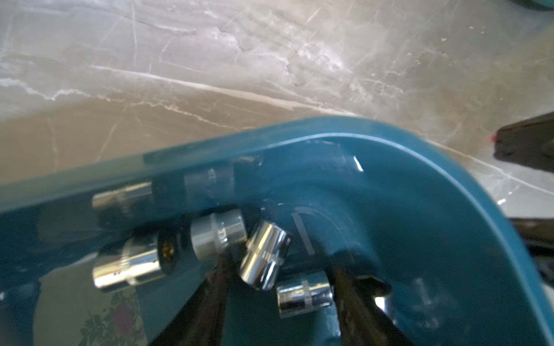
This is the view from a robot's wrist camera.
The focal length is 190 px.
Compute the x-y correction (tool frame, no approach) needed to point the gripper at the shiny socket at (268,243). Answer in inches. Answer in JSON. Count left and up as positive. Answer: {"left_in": 0.2, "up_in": 0.8}
